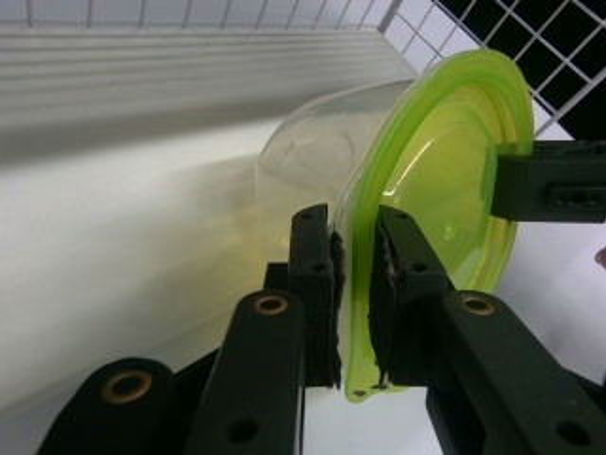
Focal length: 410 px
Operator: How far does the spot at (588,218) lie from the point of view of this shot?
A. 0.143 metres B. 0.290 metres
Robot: A
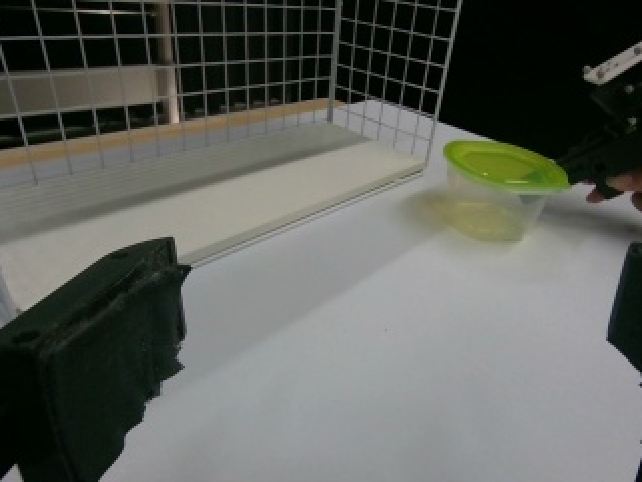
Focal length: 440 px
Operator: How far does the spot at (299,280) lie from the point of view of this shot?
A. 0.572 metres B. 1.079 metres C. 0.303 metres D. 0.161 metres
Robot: C
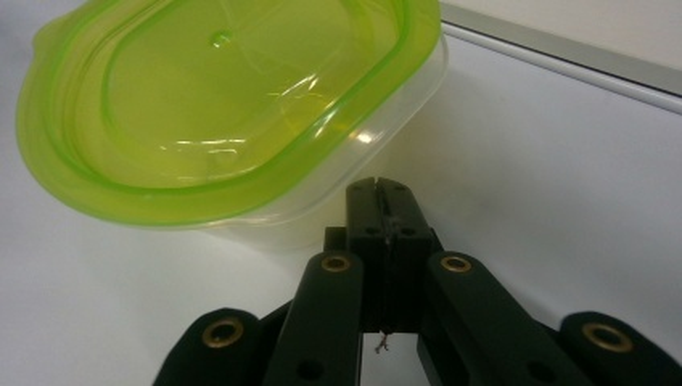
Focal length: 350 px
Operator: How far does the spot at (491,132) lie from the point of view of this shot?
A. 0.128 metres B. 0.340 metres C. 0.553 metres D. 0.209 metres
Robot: A
